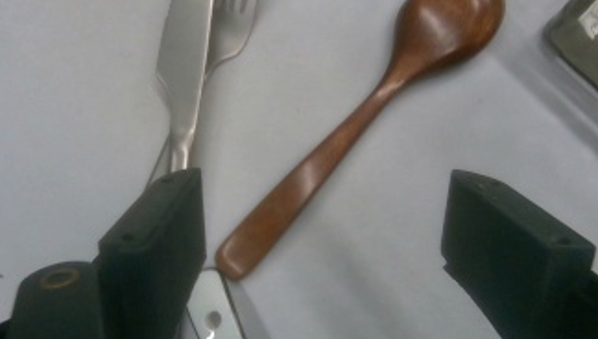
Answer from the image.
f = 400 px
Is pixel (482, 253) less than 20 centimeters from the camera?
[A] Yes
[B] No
A
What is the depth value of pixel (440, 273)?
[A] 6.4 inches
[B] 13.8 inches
A
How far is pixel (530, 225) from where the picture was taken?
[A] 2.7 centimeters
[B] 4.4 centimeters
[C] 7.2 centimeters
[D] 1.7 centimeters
C
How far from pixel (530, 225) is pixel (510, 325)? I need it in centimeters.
1.9 centimeters
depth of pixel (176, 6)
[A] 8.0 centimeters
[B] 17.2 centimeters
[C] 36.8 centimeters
B
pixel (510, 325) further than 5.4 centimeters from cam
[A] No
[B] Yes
B
